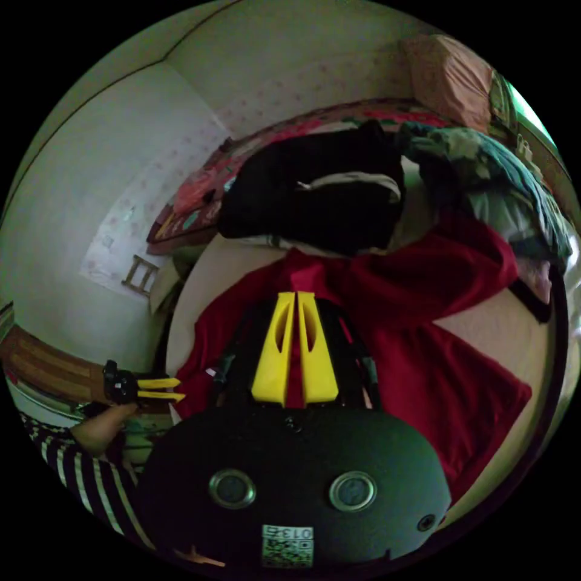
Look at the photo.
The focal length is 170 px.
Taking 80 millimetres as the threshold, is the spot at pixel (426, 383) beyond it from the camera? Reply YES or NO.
YES

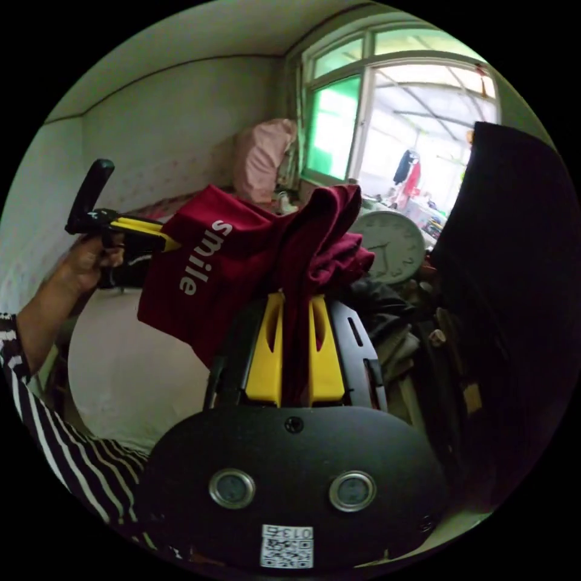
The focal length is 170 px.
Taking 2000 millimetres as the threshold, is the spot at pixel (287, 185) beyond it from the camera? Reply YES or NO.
NO

